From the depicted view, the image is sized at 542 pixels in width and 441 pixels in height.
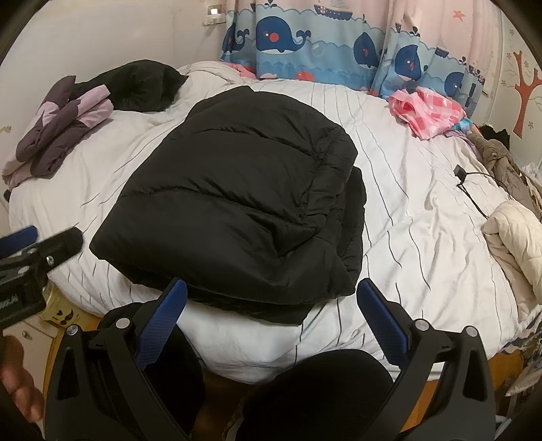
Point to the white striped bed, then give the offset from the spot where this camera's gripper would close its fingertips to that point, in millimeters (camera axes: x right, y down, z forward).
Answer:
[423,217], offset (301, -43, 198)

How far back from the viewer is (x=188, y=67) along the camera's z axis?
0.81 meters

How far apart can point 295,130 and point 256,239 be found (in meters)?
0.16

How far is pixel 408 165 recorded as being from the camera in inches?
17.90

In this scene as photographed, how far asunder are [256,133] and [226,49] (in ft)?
3.74

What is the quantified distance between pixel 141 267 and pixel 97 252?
0.182 ft

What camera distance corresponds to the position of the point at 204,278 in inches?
5.91

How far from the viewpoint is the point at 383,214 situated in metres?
0.35

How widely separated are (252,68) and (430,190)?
1094mm

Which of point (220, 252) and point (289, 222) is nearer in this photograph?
point (220, 252)

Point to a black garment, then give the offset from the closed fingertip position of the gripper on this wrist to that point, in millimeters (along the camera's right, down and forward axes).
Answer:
(142, 85), offset (-411, -474, 348)

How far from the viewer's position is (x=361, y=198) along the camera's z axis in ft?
1.03

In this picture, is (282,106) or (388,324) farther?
(282,106)

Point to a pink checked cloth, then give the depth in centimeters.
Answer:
(427,109), 67.7 centimeters

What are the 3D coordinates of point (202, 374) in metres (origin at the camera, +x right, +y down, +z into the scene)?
(-0.087, 0.198, 0.207)

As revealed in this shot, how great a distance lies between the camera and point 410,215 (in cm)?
33.2

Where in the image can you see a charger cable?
(460, 173)

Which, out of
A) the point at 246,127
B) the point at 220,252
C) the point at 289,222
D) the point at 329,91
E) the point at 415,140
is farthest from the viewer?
the point at 329,91

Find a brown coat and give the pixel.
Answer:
(501,166)

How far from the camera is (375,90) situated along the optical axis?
84.1cm

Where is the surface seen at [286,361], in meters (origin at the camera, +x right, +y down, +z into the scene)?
(0.020, 0.164, 0.204)

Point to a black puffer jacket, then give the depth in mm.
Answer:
(237, 204), 172 mm

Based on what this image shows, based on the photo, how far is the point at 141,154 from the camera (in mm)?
489
